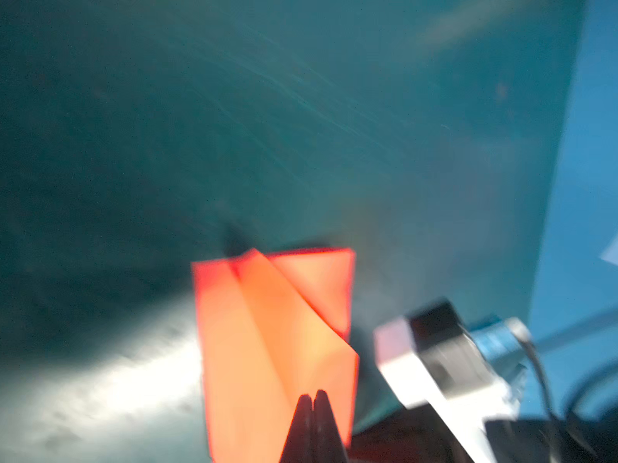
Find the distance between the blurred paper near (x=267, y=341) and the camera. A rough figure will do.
Approx. 15 cm.
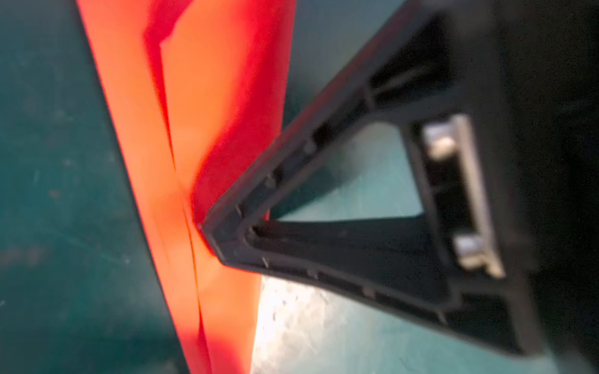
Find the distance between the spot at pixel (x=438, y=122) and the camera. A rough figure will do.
Approx. 5 cm.
